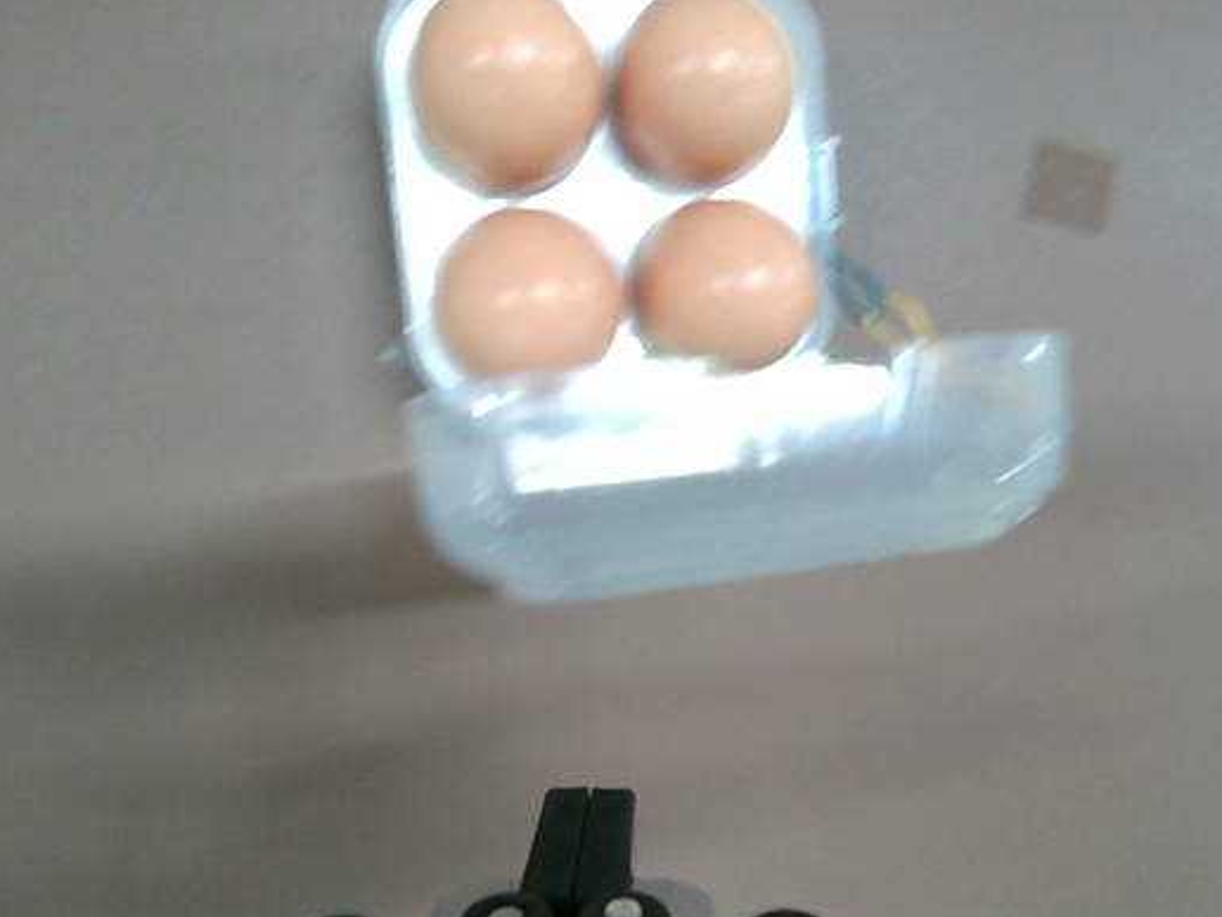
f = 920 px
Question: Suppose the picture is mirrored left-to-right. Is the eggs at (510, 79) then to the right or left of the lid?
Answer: right

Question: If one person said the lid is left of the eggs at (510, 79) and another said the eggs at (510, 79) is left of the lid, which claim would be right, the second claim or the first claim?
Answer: the second claim

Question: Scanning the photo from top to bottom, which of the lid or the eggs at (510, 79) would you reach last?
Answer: the lid

